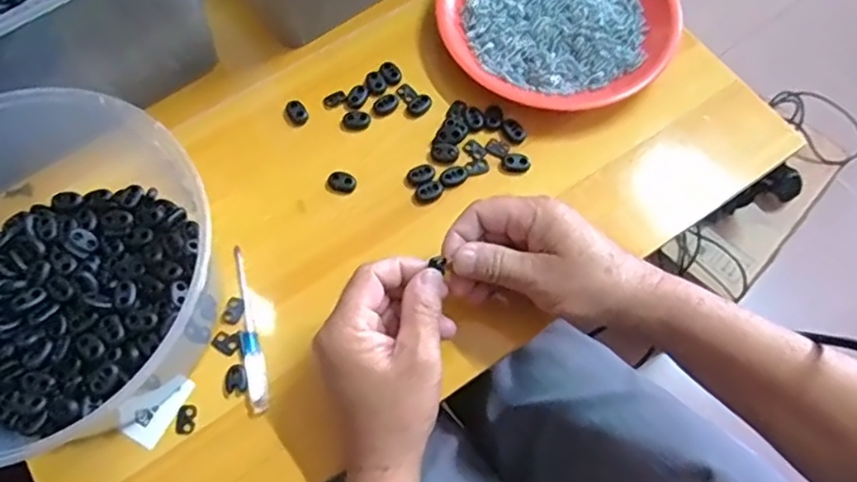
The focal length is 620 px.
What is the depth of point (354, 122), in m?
0.49
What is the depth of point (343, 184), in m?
0.47
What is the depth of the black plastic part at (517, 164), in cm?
47.6
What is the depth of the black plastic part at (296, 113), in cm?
49.8
